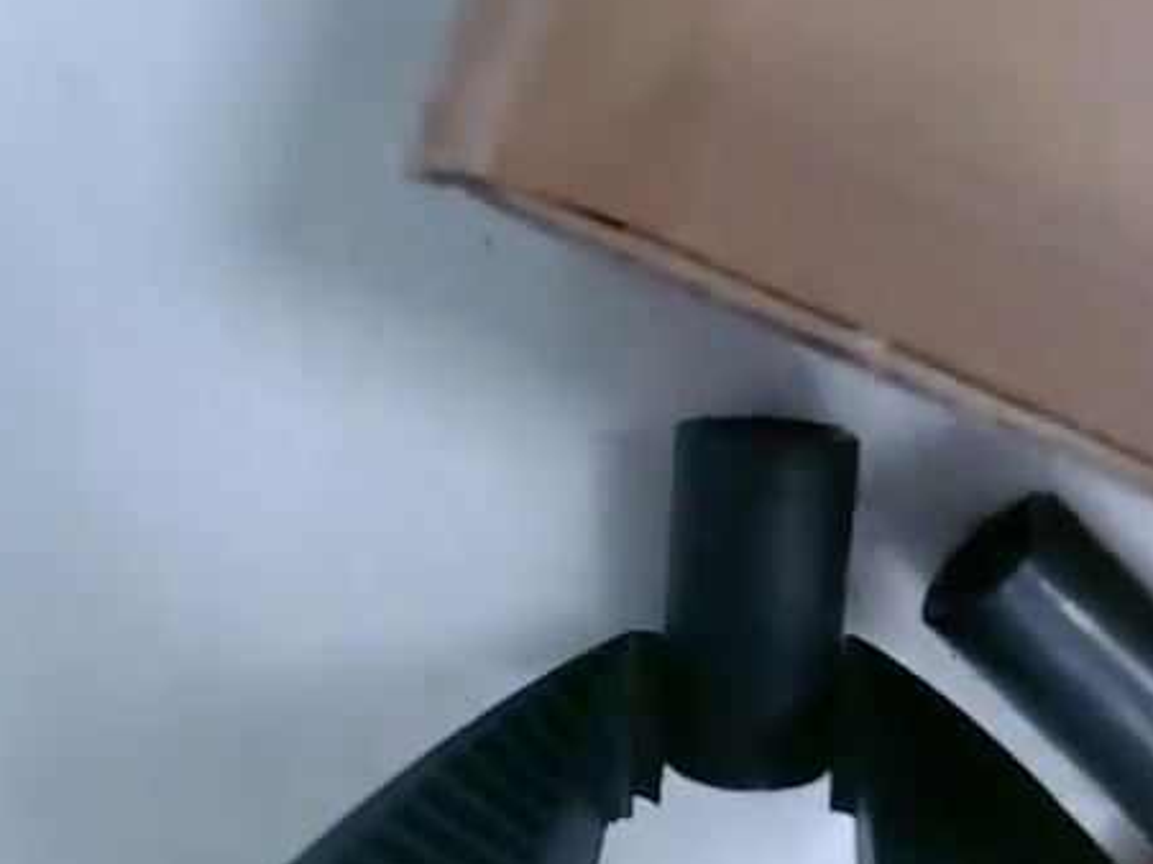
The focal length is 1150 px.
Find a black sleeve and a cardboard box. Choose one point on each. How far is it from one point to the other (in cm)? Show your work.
Black sleeve: pixel (760, 550), depth ≈ 10.5 cm
Cardboard box: pixel (1044, 154), depth ≈ 10.9 cm
Gap across the image ≈ 4.6 cm
Depth gap = 10.9 - 10.5 = 0.4 cm
Distance = sqrt(gap across the image^2 + depth gap^2) = sqrt(4.6^2 + 0.4^2) = 4.6 cm
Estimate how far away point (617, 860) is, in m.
0.128
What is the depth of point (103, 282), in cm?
11.9
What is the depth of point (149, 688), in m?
0.127
